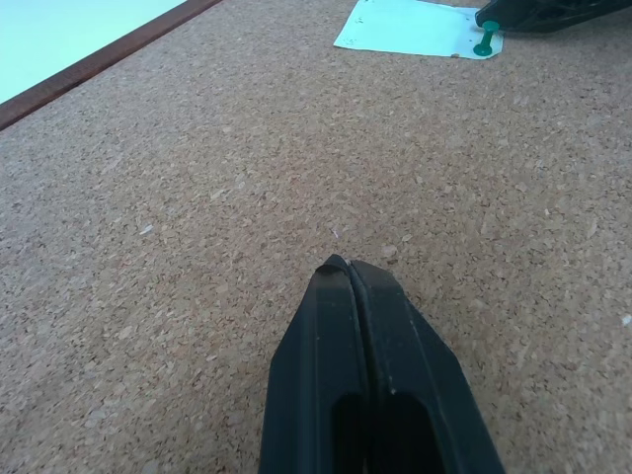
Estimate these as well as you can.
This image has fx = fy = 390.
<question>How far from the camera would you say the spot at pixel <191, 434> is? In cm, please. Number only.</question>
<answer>8.6</answer>
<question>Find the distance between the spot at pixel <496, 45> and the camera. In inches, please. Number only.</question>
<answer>6.8</answer>
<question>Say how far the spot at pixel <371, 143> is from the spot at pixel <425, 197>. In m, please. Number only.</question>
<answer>0.031</answer>
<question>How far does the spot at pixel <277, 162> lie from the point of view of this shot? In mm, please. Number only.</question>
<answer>138</answer>
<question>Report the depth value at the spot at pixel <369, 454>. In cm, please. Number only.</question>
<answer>6.2</answer>
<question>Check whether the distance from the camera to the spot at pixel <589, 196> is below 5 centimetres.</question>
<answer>No.</answer>
